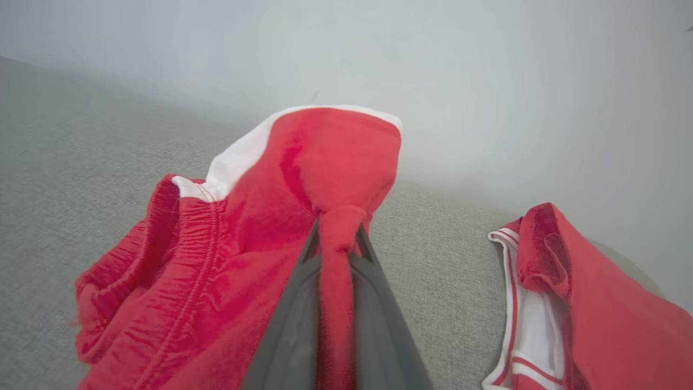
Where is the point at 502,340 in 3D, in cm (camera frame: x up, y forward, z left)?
(-9.1, 19.0, -11.3)

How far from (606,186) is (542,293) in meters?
0.325

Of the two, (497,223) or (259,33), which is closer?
(497,223)

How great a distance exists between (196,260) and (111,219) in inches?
4.26

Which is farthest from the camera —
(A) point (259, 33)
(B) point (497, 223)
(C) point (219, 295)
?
(A) point (259, 33)

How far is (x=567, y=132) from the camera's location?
1.178 feet

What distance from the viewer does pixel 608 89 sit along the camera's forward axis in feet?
1.027

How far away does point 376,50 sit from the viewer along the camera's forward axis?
1.152 feet

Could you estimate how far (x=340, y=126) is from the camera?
4.99 inches

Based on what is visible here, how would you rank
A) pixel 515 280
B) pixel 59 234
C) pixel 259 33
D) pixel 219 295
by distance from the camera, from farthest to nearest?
pixel 259 33 → pixel 515 280 → pixel 59 234 → pixel 219 295

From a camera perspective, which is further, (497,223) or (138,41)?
(138,41)

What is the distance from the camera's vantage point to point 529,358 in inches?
6.67

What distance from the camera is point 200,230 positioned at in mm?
151

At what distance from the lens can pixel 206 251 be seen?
14.7cm

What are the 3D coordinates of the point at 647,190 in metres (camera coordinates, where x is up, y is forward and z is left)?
(0.036, 0.378, -0.450)

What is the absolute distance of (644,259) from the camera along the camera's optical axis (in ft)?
1.505

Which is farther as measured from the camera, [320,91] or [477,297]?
[320,91]

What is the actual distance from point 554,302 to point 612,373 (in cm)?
5.4

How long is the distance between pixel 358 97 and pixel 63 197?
0.349m

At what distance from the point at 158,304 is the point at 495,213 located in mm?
326

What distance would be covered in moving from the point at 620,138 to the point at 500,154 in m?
0.148

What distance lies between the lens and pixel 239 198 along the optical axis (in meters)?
0.156

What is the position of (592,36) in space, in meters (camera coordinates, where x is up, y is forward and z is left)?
(0.200, 0.283, -0.275)
